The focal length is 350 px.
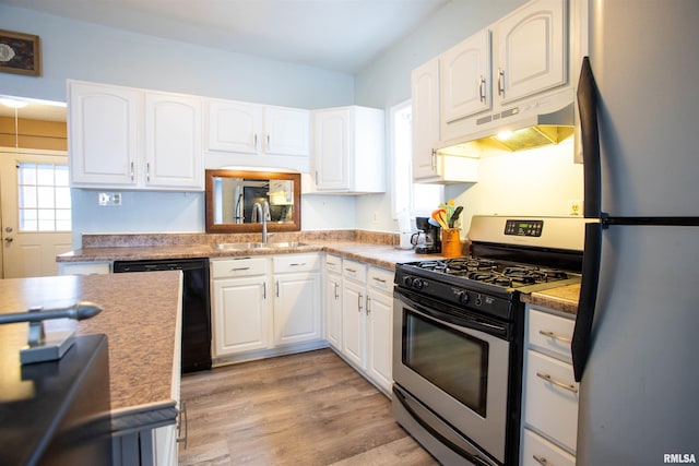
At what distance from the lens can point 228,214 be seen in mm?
3273

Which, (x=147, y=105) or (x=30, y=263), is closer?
(x=147, y=105)

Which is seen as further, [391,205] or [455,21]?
[391,205]

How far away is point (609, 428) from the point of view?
0.96 m

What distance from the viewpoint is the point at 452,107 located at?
6.61ft

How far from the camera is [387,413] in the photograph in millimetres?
2133

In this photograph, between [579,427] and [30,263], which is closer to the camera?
[579,427]

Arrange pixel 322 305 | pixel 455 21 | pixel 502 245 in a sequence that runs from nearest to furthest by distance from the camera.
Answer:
pixel 502 245, pixel 455 21, pixel 322 305

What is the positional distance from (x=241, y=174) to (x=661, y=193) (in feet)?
9.87

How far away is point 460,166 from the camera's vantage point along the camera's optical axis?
2258 millimetres

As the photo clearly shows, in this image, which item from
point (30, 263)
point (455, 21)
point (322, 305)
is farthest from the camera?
point (30, 263)

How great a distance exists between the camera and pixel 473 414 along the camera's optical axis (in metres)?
1.46

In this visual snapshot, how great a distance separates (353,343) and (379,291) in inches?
22.5

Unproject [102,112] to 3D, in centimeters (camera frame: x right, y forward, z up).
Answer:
(-182, 261, 88)

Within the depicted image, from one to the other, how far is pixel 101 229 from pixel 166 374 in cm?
285

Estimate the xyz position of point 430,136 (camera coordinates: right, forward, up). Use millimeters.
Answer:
(506, 2205, 598)

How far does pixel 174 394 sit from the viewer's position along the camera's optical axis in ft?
2.05

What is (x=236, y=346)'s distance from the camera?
2.77m

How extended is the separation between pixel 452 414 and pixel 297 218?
7.99ft

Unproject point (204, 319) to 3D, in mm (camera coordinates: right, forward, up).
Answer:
(-1077, 2637, -642)

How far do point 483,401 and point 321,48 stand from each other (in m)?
3.06

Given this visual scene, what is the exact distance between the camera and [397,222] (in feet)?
10.5

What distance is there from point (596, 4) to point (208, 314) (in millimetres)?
2703
